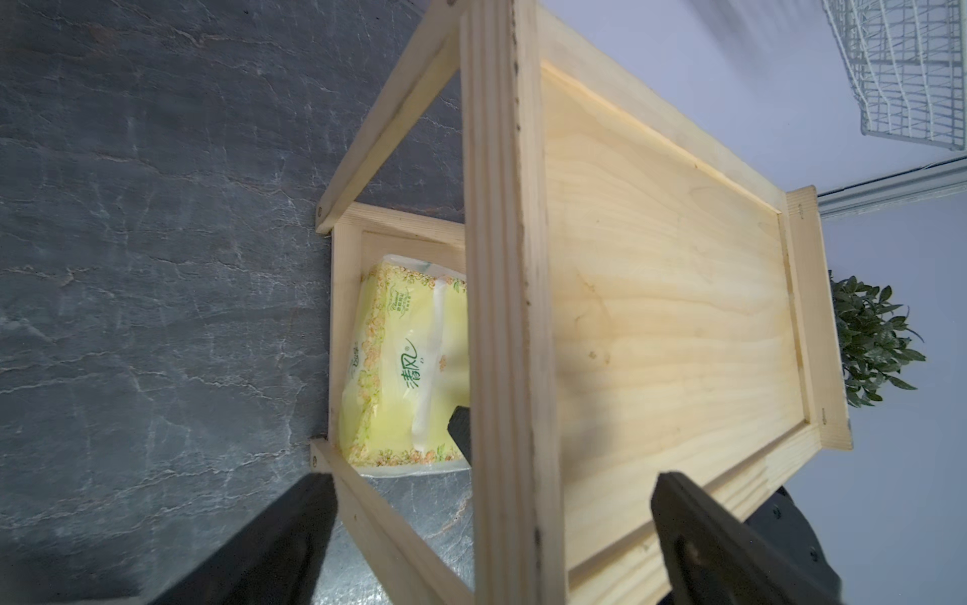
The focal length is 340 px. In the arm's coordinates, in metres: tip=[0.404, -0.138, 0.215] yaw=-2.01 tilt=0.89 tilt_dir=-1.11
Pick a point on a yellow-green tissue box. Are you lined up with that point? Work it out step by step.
Yellow-green tissue box: pixel (402, 361)
Spot straight below the gripper: (487, 490)
Gap right in the image ≈ 0.034 m, ignoring height (the point only appears left of the landing spot because of the viewpoint)
Gap up in the image ≈ 0.036 m
Image right, in the arm's axes = (cos(yaw), sin(yaw)) = (cos(-2.01), sin(-2.01)) = (-0.425, -0.905)
Image up, in the arm's axes = (-sin(yaw), cos(yaw)) = (0.905, -0.425)
Move = gap right · image right + gap up · image up = 0.034 · (-0.425, -0.905) + 0.036 · (0.905, -0.425) = (0.018, -0.046) m
New position = tip + move = (0.404, -0.138) + (0.018, -0.046) = (0.422, -0.184) m
Length of the move = √(0.018² + (-0.046)²) = 0.049 m
Lined up (within 0.02 m)? 0.049 ≥ 0.02, so no
